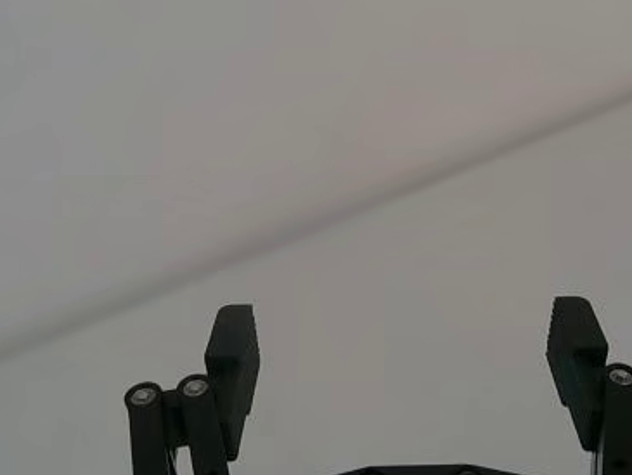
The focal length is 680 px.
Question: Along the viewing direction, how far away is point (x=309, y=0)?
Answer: Approximately 13.7 in.

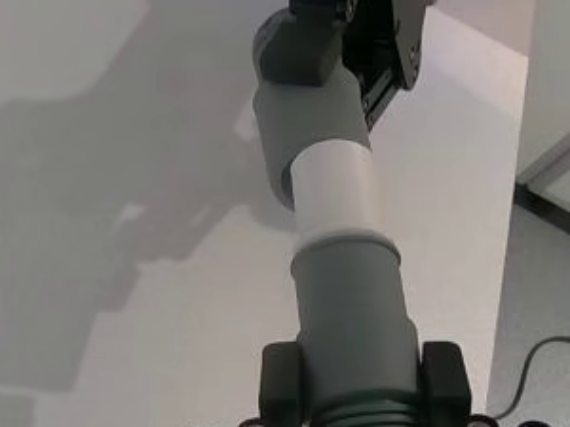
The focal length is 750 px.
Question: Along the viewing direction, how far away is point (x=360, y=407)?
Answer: Approximately 6.3 in.

